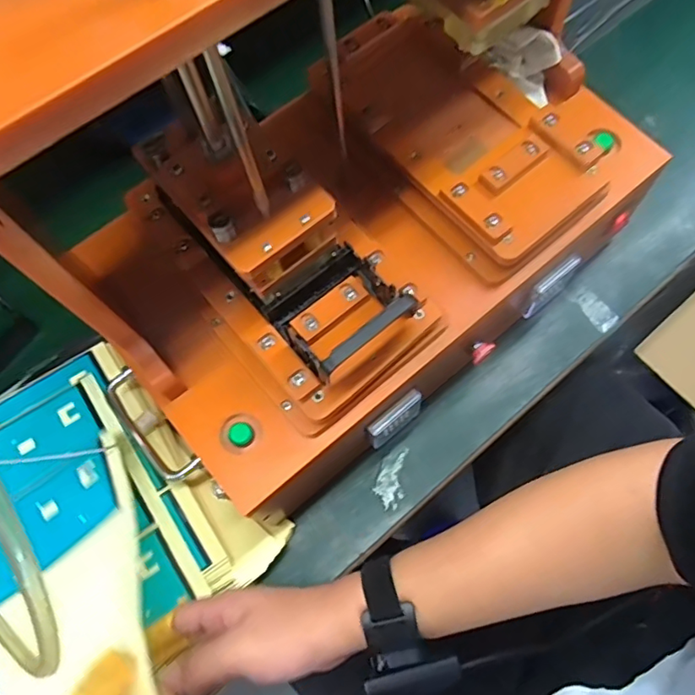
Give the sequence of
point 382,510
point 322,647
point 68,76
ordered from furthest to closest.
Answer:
point 382,510 > point 322,647 > point 68,76

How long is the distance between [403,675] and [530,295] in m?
0.322

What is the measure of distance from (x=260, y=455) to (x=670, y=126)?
60.1 cm

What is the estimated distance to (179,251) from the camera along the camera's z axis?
418 millimetres

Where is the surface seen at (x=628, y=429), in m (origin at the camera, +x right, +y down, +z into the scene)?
(0.293, 0.086, 0.546)

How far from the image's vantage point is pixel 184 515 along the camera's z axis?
1.466ft

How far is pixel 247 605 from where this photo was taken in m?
0.363

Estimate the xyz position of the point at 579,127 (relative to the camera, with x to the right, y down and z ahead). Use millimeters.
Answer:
(208, -194, 488)

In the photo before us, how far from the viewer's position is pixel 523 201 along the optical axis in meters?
0.410

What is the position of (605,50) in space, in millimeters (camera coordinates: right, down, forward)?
(305, -348, 650)

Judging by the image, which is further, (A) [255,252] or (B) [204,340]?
(B) [204,340]

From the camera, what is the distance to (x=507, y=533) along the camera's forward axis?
337 mm

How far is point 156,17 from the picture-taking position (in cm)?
21.7

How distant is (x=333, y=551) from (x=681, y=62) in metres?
0.693

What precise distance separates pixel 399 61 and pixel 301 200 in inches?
7.60

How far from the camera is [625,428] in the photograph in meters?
0.545

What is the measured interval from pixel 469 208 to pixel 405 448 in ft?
0.727

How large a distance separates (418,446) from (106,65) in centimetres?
38.0

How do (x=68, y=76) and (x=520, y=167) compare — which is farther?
(x=520, y=167)

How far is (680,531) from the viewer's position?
295mm

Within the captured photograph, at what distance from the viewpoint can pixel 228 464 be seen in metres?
0.388

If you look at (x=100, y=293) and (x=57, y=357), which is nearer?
(x=100, y=293)

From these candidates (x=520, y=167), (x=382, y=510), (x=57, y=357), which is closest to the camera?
(x=520, y=167)
